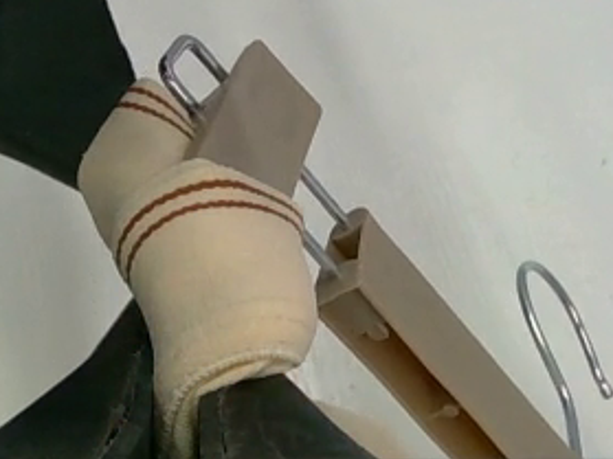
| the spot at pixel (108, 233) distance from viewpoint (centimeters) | 12.9 |
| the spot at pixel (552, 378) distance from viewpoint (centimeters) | 39.0 |
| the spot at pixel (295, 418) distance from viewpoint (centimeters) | 8.9 |
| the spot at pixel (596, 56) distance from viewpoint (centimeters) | 45.5 |
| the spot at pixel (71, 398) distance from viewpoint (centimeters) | 9.3 |
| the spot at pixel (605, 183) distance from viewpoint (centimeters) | 42.8 |
